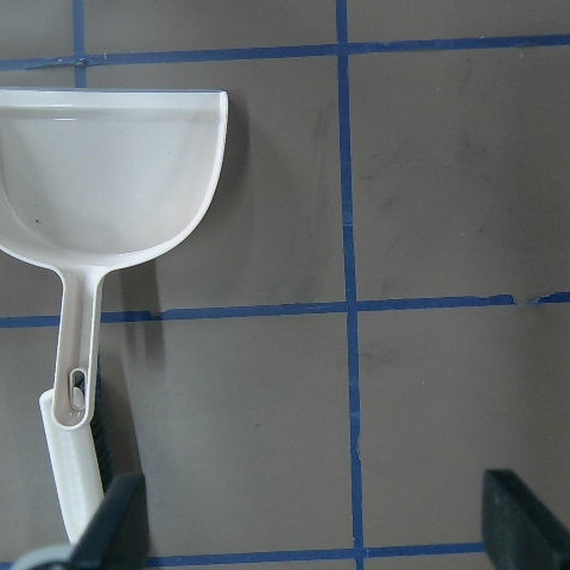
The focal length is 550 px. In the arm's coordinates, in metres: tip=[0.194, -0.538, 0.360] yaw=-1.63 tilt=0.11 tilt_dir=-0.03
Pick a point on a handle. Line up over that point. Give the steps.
Handle: at (82, 287)
Where the gripper would land: (287, 351)
Error right in the picture ~ -0.168 m
Error up in the picture ~ 0.062 m
Picture right, in the arm's axes = (cos(yaw), sin(yaw)) = (cos(-1.63), sin(-1.63)) = (-0.059, -0.998)
Picture up, in the arm's axes = (-sin(yaw), cos(yaw)) = (0.998, -0.059)
Move = error right * picture right + error up * picture up = -0.168 * (-0.059, -0.998) + 0.062 * (0.998, -0.059) = (0.072, 0.164) m
Target = tip + move = (0.194, -0.538) + (0.072, 0.164) = (0.266, -0.374) m
Length of the move = sqrt(0.072**2 + 0.164**2) = 0.179 m
Lined up before moving (within 0.02 m)? 0.179 >= 0.02, so no
